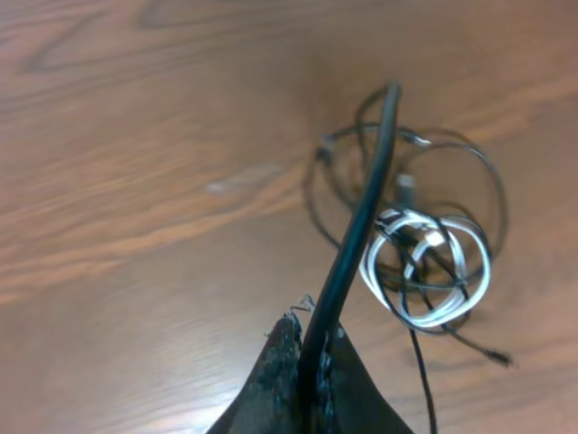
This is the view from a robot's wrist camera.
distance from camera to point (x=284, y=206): 42.5 cm
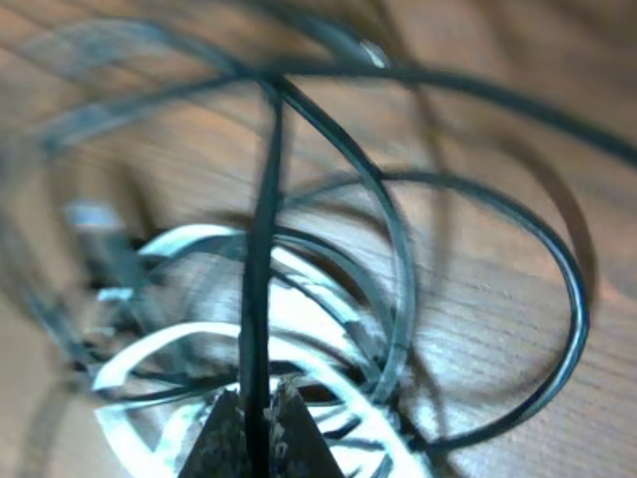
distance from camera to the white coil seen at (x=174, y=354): 20.3 cm
